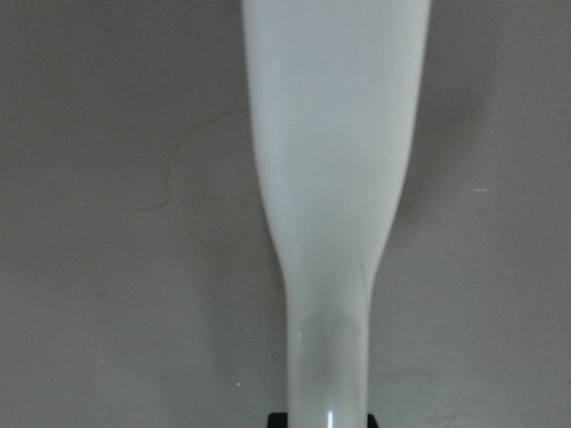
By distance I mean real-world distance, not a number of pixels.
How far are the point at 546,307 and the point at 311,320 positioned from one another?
0.379 ft

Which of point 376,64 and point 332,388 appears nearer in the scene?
point 376,64

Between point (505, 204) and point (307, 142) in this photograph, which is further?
point (505, 204)

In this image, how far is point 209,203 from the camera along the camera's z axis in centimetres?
17.1

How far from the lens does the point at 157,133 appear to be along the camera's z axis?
15.8 cm

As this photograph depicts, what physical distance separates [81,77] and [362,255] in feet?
0.405

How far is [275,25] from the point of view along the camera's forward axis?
0.134 m

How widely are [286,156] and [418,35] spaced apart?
6.0cm

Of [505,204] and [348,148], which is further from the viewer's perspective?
[505,204]

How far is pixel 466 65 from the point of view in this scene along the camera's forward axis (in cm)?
14.5

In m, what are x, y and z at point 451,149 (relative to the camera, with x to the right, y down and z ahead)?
(0.064, -0.024, 0.159)

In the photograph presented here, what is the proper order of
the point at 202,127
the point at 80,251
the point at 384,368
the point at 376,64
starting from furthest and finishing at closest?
the point at 384,368, the point at 80,251, the point at 202,127, the point at 376,64

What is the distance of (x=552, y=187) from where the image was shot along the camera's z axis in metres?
0.165

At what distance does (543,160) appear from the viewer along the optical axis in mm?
160

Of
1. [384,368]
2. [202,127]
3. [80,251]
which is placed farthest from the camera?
[384,368]

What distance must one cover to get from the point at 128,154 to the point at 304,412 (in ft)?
0.397

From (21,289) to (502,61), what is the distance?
224 millimetres

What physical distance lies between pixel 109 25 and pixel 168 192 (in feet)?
0.209

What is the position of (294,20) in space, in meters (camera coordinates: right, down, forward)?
(0.003, -0.061, 0.131)

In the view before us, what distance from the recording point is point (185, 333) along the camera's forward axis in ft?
0.665

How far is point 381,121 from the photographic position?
0.144 metres

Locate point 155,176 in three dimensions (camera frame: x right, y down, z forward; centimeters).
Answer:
(-5.3, -1.4, 16.6)

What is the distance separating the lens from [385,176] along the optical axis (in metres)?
0.153
